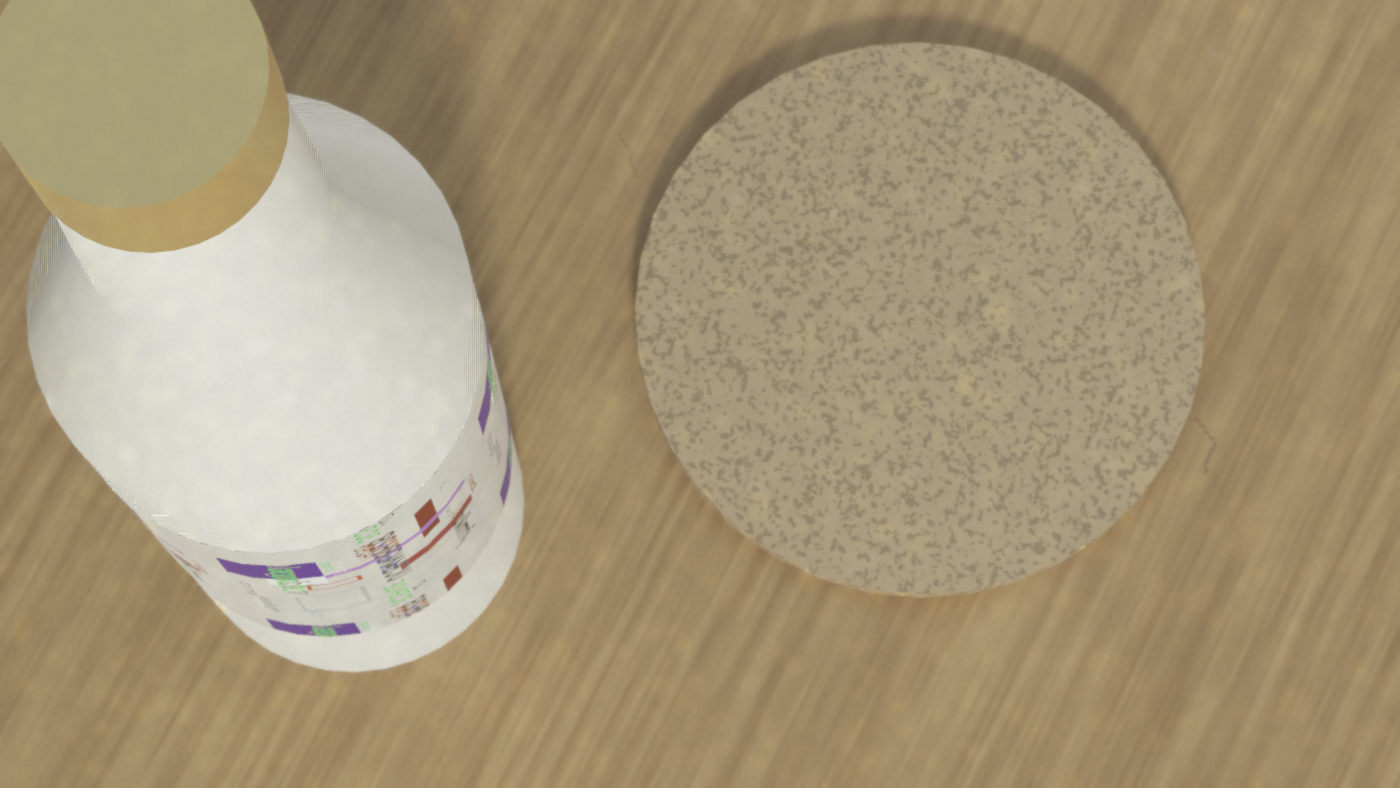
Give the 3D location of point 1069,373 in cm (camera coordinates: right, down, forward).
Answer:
(6.6, -0.4, 55.0)

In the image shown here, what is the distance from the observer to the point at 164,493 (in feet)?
1.33

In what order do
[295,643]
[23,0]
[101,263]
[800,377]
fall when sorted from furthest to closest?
[800,377] > [295,643] > [101,263] > [23,0]

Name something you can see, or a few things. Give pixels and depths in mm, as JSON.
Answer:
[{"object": "bottle", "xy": [259, 329], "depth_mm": 372}]

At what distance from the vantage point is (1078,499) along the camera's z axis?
1.788 ft

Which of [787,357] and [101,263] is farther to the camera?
[787,357]

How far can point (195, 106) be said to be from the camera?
0.32m

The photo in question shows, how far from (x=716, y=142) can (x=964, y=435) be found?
7.0cm

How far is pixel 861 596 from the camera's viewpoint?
0.55m

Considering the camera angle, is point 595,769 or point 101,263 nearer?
point 101,263

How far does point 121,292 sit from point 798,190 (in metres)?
0.22

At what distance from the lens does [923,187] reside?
558 millimetres

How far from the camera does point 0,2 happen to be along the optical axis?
57.0 cm

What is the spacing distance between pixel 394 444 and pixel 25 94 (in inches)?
3.80

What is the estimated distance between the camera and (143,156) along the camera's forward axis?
0.32 metres

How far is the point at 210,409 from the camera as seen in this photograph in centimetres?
38.4

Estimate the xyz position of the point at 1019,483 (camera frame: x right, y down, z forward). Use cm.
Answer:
(5.7, 1.6, 54.6)

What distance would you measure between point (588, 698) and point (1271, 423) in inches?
5.20
